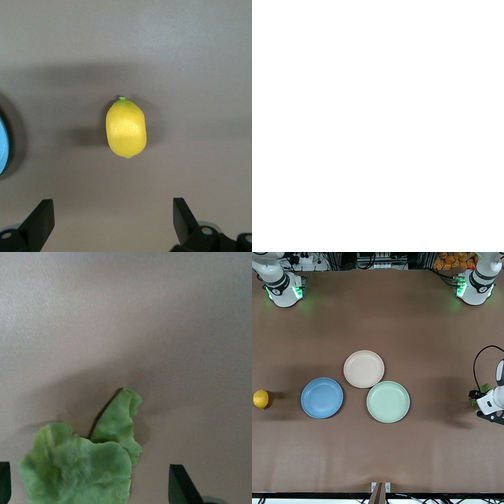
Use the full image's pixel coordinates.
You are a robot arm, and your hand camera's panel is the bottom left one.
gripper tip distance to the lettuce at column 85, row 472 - 0.030 m
